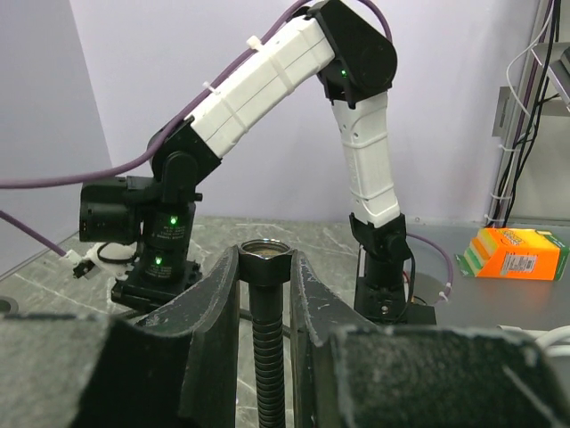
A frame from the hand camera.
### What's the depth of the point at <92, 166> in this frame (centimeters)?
94.2 cm

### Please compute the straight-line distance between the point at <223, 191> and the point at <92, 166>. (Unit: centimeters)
36.6 cm

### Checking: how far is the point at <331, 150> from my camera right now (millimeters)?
838 mm

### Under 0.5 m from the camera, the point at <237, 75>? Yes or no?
yes

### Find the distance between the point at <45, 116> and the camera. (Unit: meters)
0.798 m

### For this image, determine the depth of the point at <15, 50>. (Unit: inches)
28.3 in

